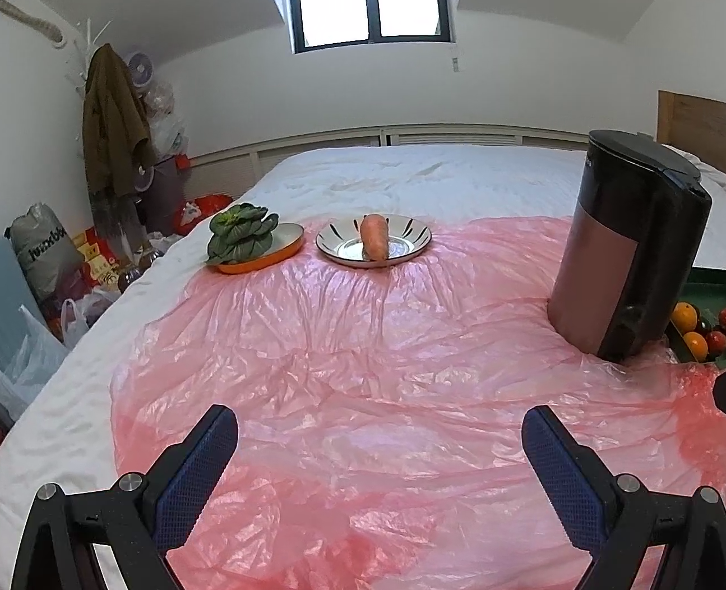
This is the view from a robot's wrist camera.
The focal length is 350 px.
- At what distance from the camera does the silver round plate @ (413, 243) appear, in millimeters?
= 548
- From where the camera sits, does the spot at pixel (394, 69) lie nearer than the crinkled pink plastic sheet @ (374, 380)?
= nope
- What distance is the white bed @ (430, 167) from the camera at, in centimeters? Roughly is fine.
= 100
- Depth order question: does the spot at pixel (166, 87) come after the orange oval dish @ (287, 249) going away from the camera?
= yep
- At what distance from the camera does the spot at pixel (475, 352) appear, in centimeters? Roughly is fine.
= 32
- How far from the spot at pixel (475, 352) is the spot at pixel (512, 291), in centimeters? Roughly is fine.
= 13
